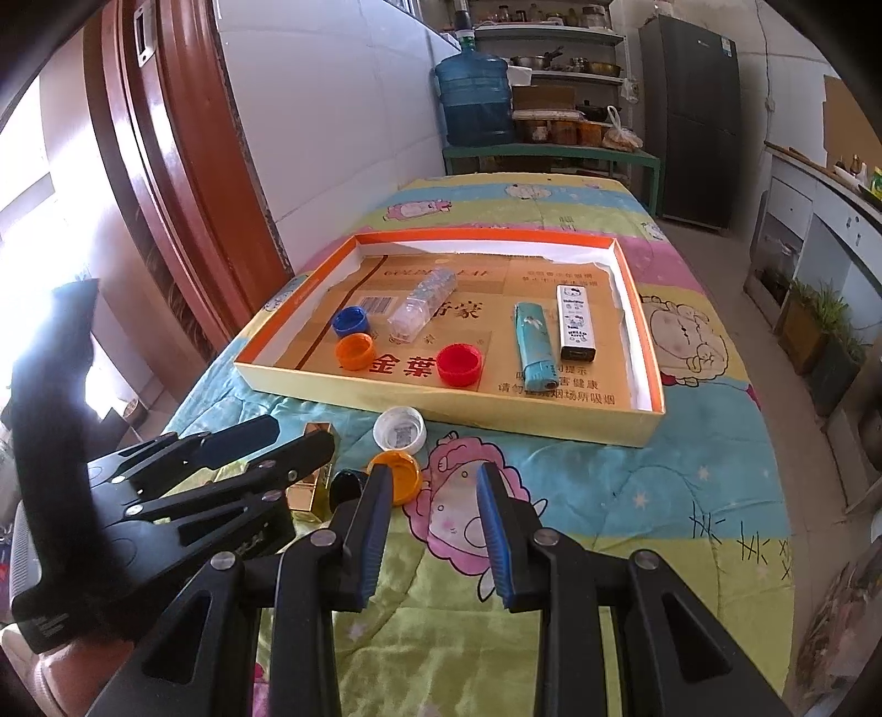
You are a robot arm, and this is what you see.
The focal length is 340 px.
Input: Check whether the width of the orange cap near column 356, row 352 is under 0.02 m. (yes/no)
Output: no
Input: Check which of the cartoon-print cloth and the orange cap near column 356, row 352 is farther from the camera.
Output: orange cap
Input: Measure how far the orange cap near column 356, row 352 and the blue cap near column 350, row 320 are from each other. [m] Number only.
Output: 0.041
